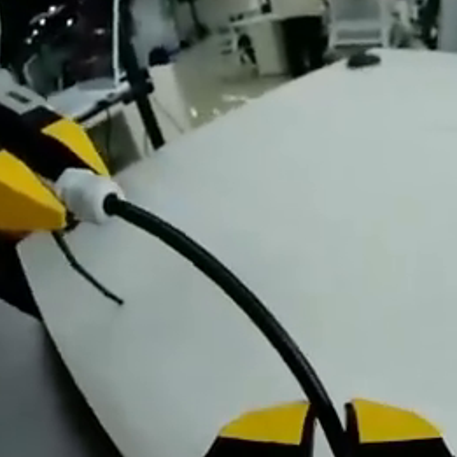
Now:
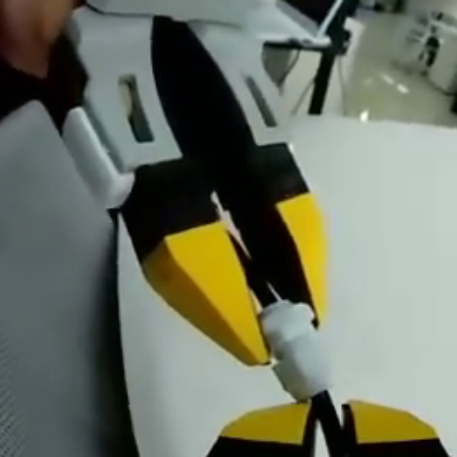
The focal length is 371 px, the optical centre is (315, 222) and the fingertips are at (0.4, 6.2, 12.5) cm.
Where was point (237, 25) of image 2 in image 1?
out of view
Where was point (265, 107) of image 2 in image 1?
[23, 98]
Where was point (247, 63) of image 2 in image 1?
[6, 86]
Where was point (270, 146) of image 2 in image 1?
[30, 111]
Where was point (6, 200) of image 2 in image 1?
out of view
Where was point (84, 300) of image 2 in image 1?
[39, 379]
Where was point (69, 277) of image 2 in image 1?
[20, 372]
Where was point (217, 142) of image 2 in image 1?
out of view
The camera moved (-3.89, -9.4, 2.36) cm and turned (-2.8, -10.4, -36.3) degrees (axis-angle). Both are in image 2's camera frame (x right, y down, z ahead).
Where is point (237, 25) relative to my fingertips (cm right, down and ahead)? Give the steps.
In image 1: out of view, so can't triangulate
Estimated depth ≈ 13.8 cm
Right of the camera ≈ -3.3 cm
Down from the camera ≈ -8.3 cm
Offset = (right, down, depth) - fingertips = (-3.3, -8.3, 13.8) - (0.4, 6.2, 12.5) = (-3.7, -14.5, 1.3) cm
If I closed now, would that point be between the fingertips? no
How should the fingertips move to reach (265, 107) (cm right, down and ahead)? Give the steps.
In image 1: (23, 98)
Lens distortion: too large to triangulate
Estimated depth ≈ 13.7 cm
Right of the camera ≈ -1.9 cm
Down from the camera ≈ -4.4 cm
Offset = (right, down, depth) - fingertips = (-1.9, -4.4, 13.7) - (0.4, 6.2, 12.5) = (-2.3, -10.6, 1.2) cm
If I closed now, would that point be between the fingertips? no
